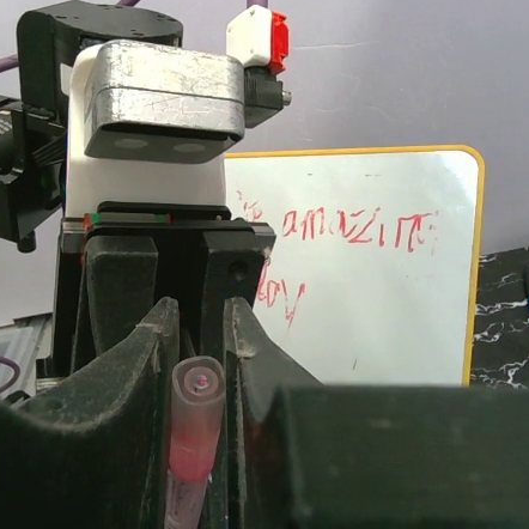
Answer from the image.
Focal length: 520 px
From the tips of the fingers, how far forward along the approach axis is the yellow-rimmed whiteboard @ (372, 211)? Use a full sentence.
Along the tool axis, the yellow-rimmed whiteboard @ (372, 211) sits beyond the tool tip by 11.1 in.
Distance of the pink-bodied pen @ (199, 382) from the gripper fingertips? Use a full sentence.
The distance from the fingertips to the pink-bodied pen @ (199, 382) is 1.5 in.
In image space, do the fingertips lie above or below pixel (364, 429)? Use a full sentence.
The fingertips appear above pixel (364, 429) in the image.
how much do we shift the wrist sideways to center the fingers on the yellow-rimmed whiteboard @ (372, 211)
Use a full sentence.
With respect to the gripper tips, the lateral displacement of the yellow-rimmed whiteboard @ (372, 211) is 6.3 in right.
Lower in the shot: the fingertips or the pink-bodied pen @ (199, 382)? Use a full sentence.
The pink-bodied pen @ (199, 382) is lower in the shot.
